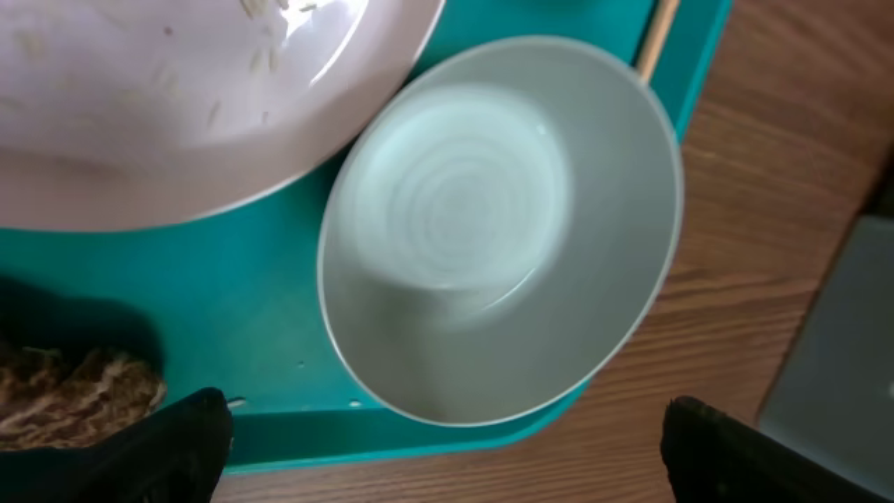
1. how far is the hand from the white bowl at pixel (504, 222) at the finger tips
3.8in
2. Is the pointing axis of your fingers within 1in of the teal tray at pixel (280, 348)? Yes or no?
No
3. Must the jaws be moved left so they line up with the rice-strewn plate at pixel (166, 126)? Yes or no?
Yes
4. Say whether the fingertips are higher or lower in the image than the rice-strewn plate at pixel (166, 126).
Lower
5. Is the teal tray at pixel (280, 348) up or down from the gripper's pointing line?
Down
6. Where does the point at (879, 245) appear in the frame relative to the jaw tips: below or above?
Above
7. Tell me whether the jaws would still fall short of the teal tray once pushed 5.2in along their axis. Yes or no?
No
